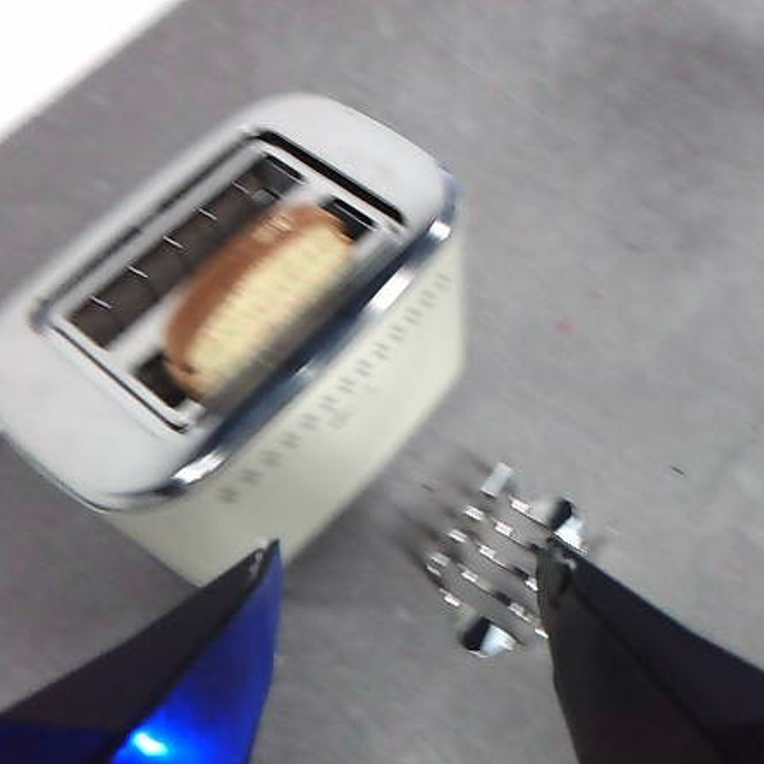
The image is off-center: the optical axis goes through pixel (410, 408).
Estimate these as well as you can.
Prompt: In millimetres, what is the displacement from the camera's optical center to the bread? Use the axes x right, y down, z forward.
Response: (-62, -66, 367)

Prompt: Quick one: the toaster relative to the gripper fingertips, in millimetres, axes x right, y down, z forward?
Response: (-81, -1, 251)

